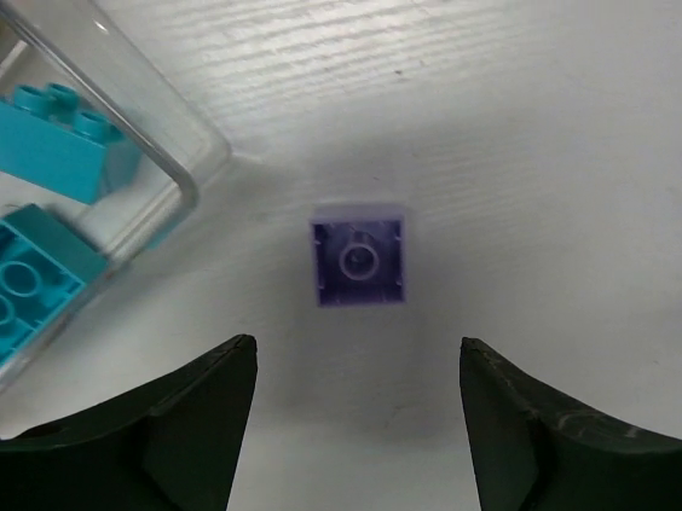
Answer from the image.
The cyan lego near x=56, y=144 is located 10.4 cm from the end effector's fingertips.
